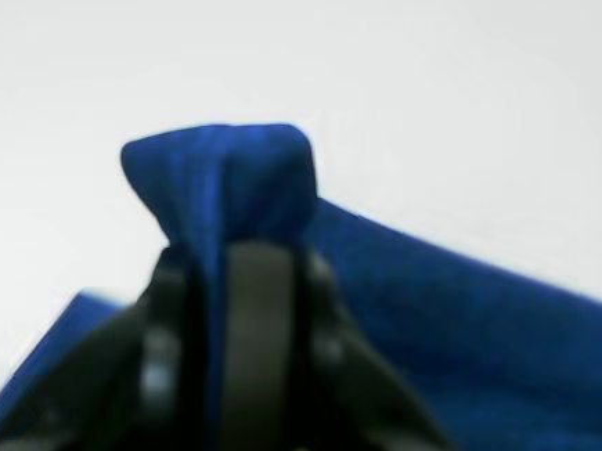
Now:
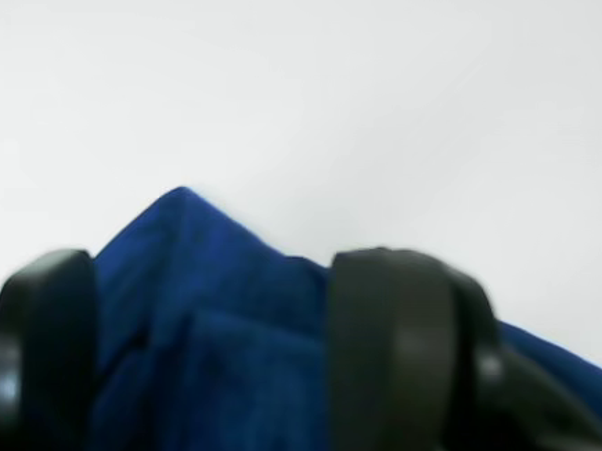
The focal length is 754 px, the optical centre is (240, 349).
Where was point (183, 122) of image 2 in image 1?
[123, 240]
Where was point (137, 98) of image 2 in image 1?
[82, 224]
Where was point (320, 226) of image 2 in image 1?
hidden
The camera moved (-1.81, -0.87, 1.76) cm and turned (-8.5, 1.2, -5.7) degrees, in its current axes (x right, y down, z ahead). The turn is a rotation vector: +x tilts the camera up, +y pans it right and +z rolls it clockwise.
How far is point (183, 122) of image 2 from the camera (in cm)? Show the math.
Match in image 1: (123, 240)
Lens distortion: small
Without the rotation = (123, 240) rotated by (8.5, -1.2, 5.7) degrees = (120, 109)
Shift in x = 120 - 183 = -63 px
Pixels from centre = 120 - 240 = -120 px
Depth = (focal length · move right - pixels from centre · move ahead) / shift = (754 · (-1.81) - (-120) · 1.76) / (-63) = (-1364.74 - (-211.2)) / (-63) = -1153.54 / (-63) = 18.3 cm
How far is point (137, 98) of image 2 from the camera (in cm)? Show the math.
Match in image 1: (82, 224)
Lens distortion: small
Without the rotation = (82, 224) rotated by (8.5, -1.2, 5.7) degrees = (79, 88)
Shift in x = 79 - 137 = -58 px
Pixels from centre = 79 - 240 = -161 px
Depth = (focal length · move right - pixels from centre · move ahead) / shift = (754 · (-1.81) - (-161) · 1.76) / (-58) = (-1364.74 - (-283.36)) / (-58) = -1081.38 / (-58) = 18.6 cm
